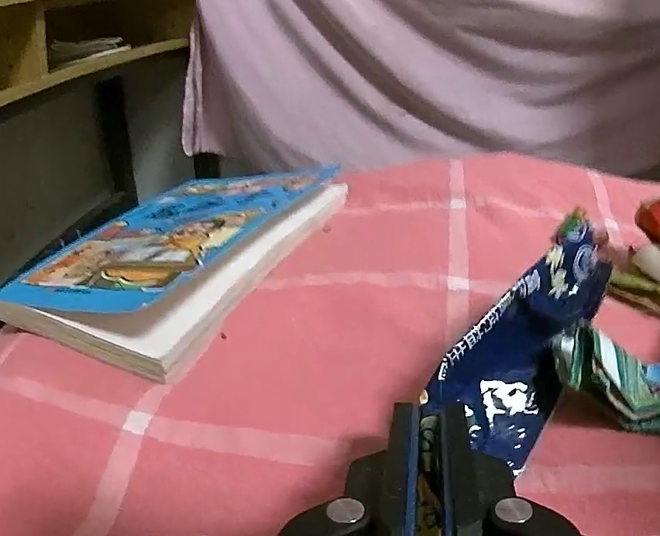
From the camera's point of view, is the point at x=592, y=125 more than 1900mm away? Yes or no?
No
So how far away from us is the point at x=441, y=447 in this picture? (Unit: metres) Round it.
0.10m
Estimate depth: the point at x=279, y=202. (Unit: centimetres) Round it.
27cm
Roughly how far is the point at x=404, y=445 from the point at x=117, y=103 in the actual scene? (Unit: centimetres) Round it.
133cm
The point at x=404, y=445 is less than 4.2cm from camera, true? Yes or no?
No
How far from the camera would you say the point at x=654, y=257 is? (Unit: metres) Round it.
0.20m
